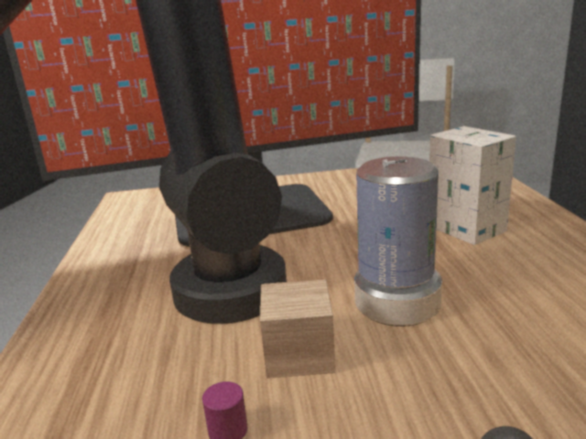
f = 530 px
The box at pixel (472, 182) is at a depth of 62 cm.
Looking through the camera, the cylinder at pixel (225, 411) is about 37 cm away.
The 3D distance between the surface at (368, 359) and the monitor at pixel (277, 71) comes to 42 cm.
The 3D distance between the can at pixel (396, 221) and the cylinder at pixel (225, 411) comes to 21 cm.
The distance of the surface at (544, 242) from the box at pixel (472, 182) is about 12 cm.
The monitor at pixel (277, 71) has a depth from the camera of 72 cm.
